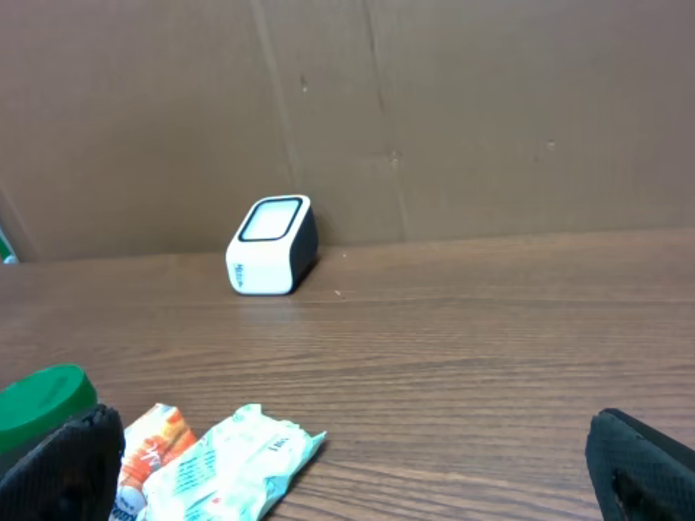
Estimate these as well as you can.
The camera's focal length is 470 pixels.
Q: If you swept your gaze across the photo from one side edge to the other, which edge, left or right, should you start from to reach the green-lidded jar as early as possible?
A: Left
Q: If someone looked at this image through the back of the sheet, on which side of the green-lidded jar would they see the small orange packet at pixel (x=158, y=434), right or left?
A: Left
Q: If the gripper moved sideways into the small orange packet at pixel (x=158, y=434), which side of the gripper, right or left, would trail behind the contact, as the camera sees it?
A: Right
